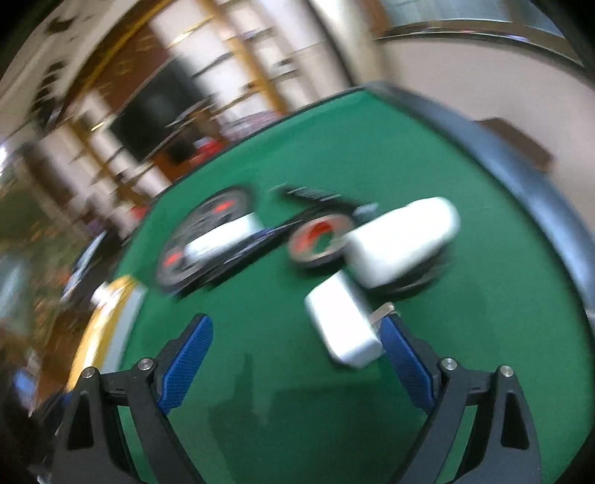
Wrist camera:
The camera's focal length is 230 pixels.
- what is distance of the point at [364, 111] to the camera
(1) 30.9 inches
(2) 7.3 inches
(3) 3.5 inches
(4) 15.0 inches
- (4) 15.0 inches
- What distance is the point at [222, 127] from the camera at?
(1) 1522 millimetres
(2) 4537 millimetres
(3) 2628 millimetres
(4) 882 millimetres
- (1) 1522 millimetres
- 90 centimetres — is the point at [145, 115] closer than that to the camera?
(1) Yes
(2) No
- (2) No
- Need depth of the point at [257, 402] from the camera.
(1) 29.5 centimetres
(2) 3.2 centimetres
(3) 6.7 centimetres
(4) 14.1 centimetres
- (4) 14.1 centimetres
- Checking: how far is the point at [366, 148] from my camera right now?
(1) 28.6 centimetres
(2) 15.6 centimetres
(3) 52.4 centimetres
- (1) 28.6 centimetres
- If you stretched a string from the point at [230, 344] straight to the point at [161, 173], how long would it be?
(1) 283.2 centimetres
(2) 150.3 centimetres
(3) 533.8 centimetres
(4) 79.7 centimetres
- (1) 283.2 centimetres
